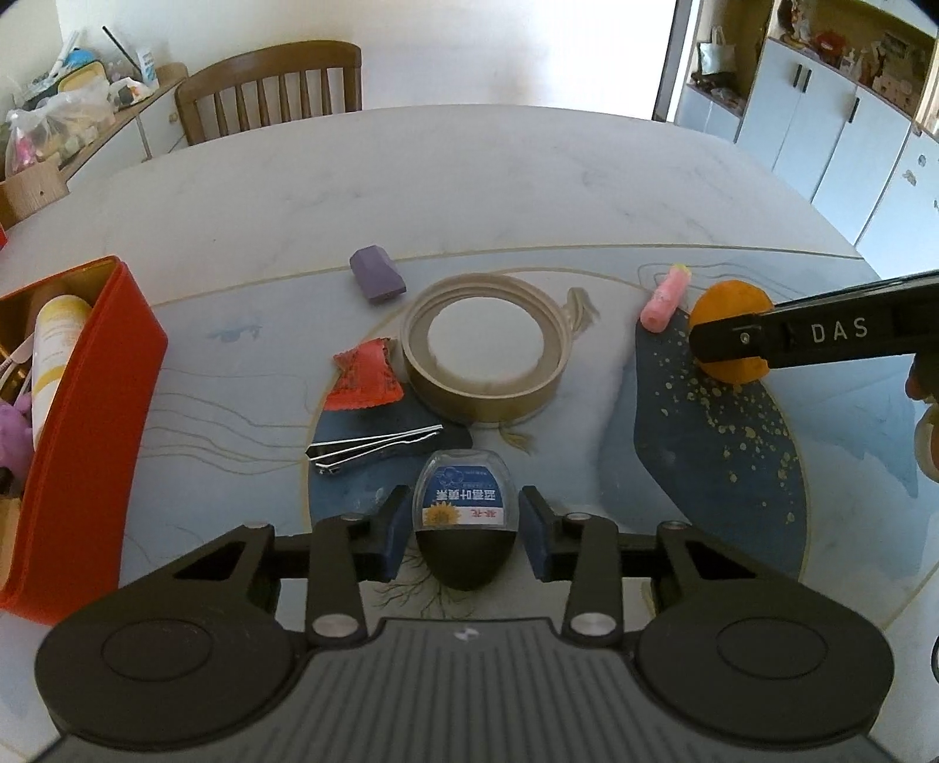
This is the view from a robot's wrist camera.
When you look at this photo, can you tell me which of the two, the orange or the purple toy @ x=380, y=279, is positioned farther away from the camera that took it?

The purple toy is further.

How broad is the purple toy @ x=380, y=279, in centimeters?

2.2 cm or so.

